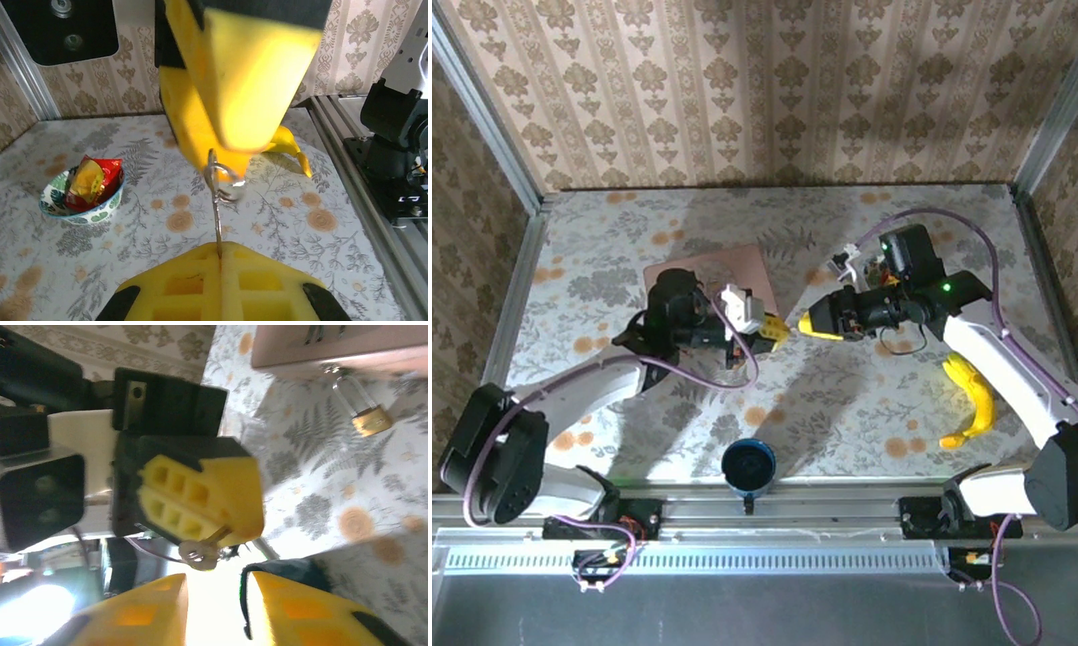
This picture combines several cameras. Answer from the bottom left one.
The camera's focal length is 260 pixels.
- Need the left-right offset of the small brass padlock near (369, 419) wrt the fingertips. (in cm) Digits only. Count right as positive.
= 16.0
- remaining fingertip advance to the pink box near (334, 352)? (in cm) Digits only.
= 19.3
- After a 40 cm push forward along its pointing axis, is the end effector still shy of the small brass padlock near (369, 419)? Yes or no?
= no
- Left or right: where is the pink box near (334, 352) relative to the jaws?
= right
